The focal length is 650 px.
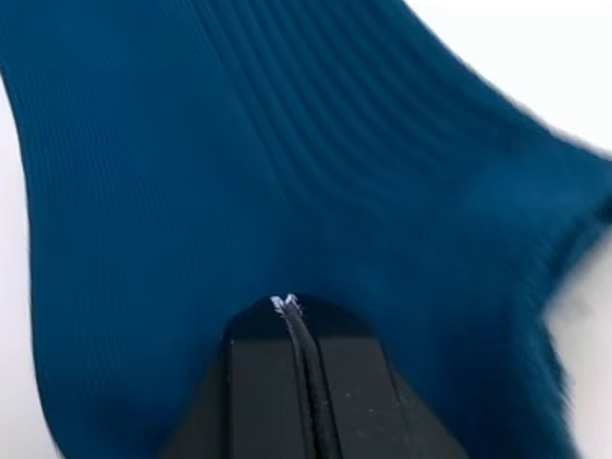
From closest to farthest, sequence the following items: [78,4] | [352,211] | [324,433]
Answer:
[324,433] → [352,211] → [78,4]

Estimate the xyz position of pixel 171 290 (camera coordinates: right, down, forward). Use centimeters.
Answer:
(-2.2, 1.0, 10.2)

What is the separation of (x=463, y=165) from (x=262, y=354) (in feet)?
0.17

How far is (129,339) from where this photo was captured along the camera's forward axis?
9.5 centimetres

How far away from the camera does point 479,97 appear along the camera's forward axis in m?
0.11

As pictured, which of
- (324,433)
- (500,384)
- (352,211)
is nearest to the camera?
(324,433)

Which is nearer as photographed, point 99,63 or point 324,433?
point 324,433

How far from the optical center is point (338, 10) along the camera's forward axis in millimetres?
122

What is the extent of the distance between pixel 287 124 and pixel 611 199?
0.172 ft

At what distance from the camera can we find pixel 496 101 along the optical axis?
0.361 ft

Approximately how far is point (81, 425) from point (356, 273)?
0.155ft

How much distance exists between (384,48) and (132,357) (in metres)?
0.07

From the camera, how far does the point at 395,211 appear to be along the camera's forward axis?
105 millimetres

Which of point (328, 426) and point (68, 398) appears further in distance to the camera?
point (68, 398)

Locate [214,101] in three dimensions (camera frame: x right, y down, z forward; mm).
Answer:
(-17, -24, 119)

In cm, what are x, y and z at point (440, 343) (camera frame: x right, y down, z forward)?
(1.9, 1.6, 9.3)

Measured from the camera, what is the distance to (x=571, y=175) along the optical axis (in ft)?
0.33

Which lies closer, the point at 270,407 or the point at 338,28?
the point at 270,407

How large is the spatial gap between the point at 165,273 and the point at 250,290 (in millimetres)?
14

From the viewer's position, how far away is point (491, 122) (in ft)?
0.35

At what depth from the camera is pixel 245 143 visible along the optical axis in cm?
11.5

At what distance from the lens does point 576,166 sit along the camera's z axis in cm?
10.2

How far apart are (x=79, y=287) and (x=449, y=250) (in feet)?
0.19
